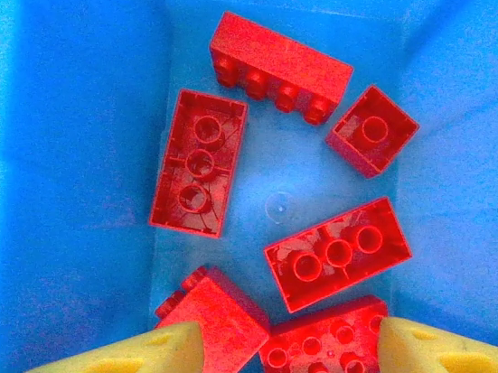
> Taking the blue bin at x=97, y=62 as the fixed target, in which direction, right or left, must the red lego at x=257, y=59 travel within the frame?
left
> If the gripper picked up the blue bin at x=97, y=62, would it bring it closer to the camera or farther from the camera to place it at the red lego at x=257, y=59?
farther
